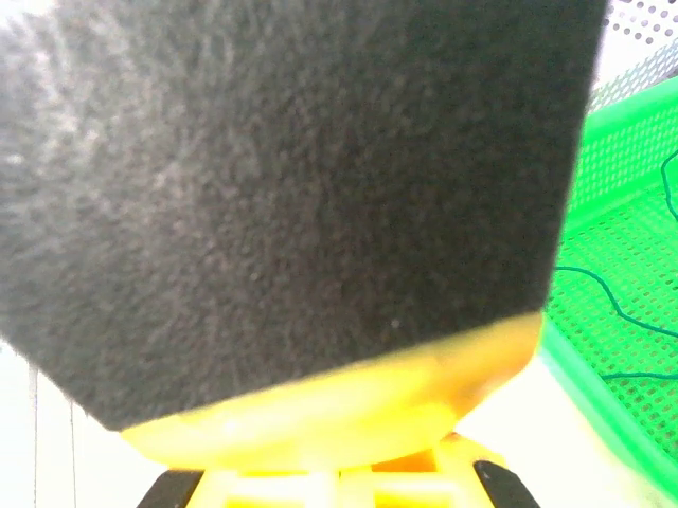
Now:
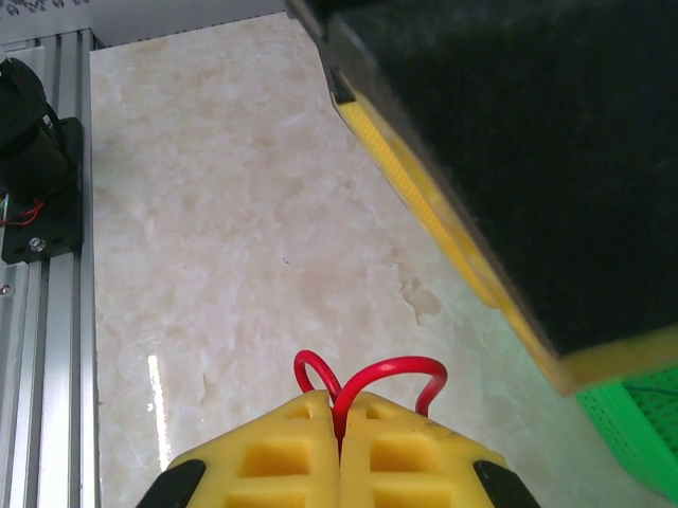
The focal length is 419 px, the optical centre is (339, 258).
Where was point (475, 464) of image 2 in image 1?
on the gripper
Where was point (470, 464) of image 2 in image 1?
on the gripper
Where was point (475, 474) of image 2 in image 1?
on the gripper
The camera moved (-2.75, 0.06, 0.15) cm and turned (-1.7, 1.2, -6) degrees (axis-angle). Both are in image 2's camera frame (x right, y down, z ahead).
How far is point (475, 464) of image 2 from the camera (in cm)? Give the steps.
In image 1: it moves with the camera, so can't triangulate
Depth by eye ≈ 6.3 cm
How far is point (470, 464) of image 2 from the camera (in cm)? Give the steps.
In image 1: it moves with the camera, so can't triangulate
Depth by eye ≈ 6.3 cm
